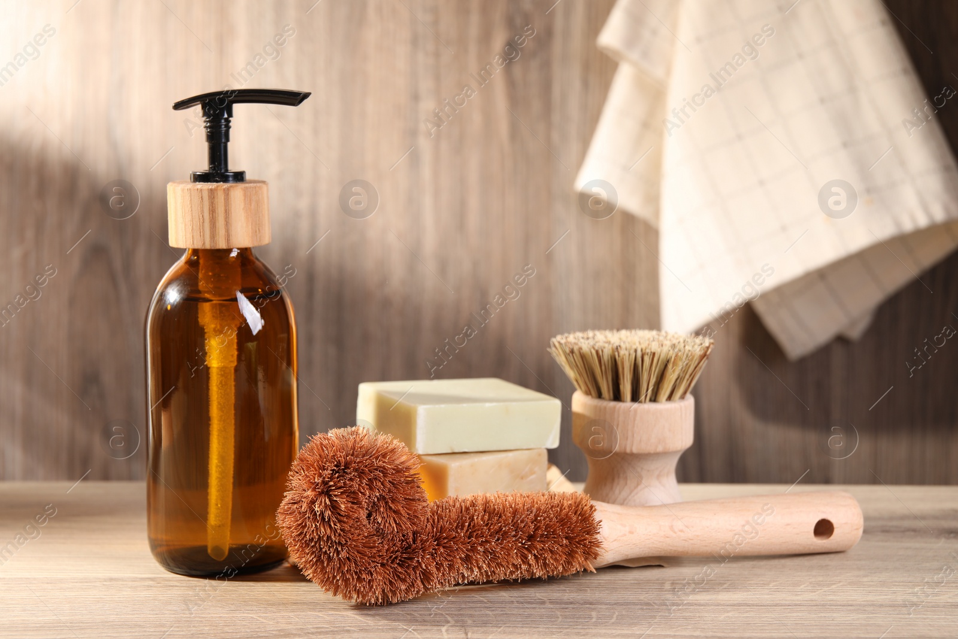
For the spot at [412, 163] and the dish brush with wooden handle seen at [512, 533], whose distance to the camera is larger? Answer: The spot at [412, 163].
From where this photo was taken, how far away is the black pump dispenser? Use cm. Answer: Approximately 54cm.
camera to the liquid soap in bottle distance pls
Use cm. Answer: Approximately 54cm.
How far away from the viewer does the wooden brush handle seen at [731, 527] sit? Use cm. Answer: Approximately 56cm.
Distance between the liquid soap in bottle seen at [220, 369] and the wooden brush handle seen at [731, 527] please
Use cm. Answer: Approximately 23cm.
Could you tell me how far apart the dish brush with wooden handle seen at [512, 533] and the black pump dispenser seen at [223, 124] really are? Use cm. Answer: Approximately 21cm.
